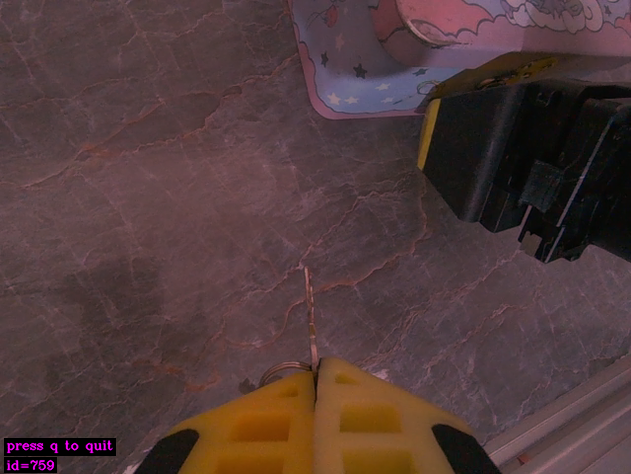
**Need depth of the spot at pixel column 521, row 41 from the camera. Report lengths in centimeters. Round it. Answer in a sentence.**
The spot at pixel column 521, row 41 sits about 15 centimeters away.

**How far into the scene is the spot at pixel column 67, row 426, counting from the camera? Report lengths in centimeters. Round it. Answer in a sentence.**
The camera is 14 centimeters from the spot at pixel column 67, row 426.

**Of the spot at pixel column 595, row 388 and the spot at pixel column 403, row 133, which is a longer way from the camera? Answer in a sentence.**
That would be the spot at pixel column 595, row 388.

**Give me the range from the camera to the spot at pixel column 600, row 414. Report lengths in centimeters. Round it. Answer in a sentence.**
I'd estimate 27 centimeters.

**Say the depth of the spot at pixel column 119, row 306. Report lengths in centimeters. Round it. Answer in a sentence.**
It's 15 centimeters away.

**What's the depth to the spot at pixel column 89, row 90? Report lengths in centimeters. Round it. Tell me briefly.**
Depth: 15 centimeters.

